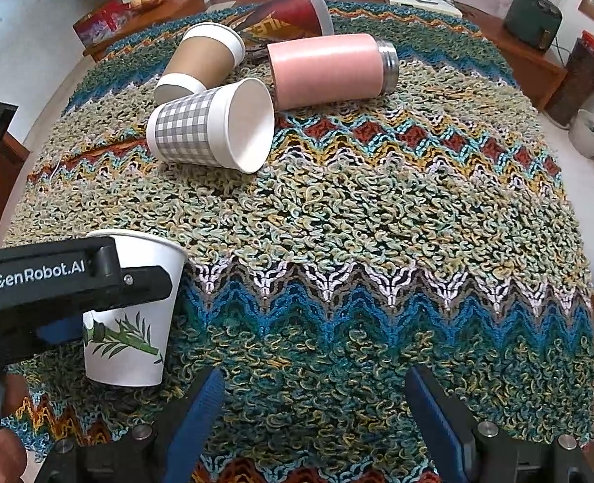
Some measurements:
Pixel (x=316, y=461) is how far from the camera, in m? Along the camera's viewing axis, pixel (x=316, y=461) is 0.149m out.
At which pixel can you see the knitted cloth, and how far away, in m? (x=360, y=239), 0.202m
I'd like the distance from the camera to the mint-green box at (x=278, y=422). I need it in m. I can't tell, because I don't see any mint-green box.
